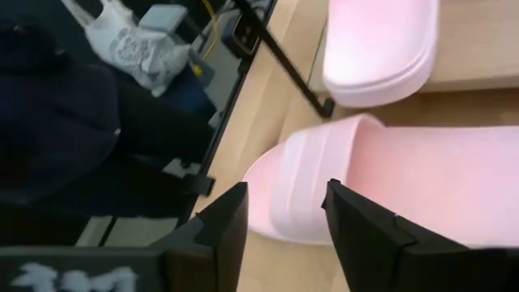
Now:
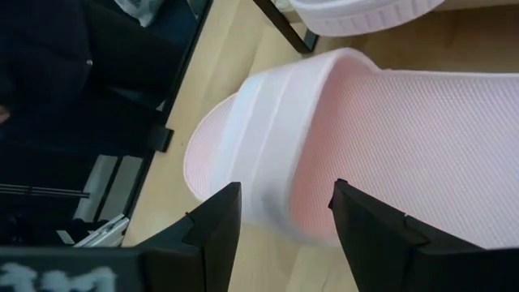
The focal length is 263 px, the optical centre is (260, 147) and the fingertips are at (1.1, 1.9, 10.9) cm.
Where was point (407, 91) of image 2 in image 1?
[406, 141]
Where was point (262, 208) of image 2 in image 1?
[321, 229]
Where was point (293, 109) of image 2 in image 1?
[335, 153]
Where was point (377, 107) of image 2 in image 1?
[386, 153]
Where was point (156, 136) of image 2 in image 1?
[199, 183]
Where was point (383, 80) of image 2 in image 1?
[388, 134]
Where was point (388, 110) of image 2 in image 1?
[394, 155]
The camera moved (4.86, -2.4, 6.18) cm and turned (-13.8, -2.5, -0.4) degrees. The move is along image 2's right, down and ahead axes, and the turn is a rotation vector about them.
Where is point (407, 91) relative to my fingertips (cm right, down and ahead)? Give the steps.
Same point in image 1: (406, 141)
Lens distortion: small
With the camera's turn undone = (406, 141) rotated by (13.8, 2.5, 0.4) degrees = (427, 76)
Shift in x = 427 - 407 = 20 px
Pixels from centre = 427 - 260 = 167 px
Depth = (focal length * move right - pixels from centre * move ahead) / shift = (263 * 4.86 - 167 * 6.18) / 20 = (1278.18 - 1032.06) / 20 = 246.12 / 20 = 12.3 cm
Right of the camera = (x - centre x) * depth / focal length = (407 - 260) * 12.3 / 263 = 6.9 cm
Down from the camera = (y - centre y) * depth / focal length = (91 - 147) * 12.3 / 263 = -2.6 cm
Offset = (right, down, depth) - fingertips = (6.9, -2.6, 12.3) - (1.1, 1.9, 10.9) = (5.8, -4.5, 1.4) cm
Would the fingertips close on that exact spot? no
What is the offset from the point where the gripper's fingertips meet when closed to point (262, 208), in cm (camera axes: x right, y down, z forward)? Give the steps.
Same point in image 1: (321, 229)
Lens distortion: small
With the camera's turn undone = (321, 229) rotated by (13.8, 2.5, 0.4) degrees = (330, 164)
Shift in x = 330 - 262 = 68 px
Pixels from centre = 330 - 260 = 70 px
Depth = (focal length * move right - pixels from centre * move ahead) / shift = (263 * 4.86 - 70 * 6.18) / 68 = (1278.18 - 432.6) / 68 = 845.58 / 68 = 12.4 cm
Right of the camera = (x - centre x) * depth / focal length = (262 - 260) * 12.4 / 263 = 0.1 cm
Down from the camera = (y - centre y) * depth / focal length = (208 - 147) * 12.4 / 263 = 2.9 cm
Offset = (right, down, depth) - fingertips = (0.1, 2.9, 12.4) - (1.1, 1.9, 10.9) = (-1.0, 1.0, 1.5) cm
Would the fingertips close on that exact spot? maybe
